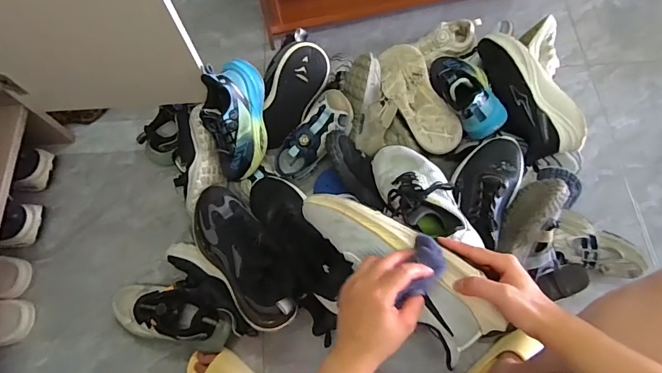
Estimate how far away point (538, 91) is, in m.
0.771
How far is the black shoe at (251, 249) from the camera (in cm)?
72.3
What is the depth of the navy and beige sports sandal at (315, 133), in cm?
86.3
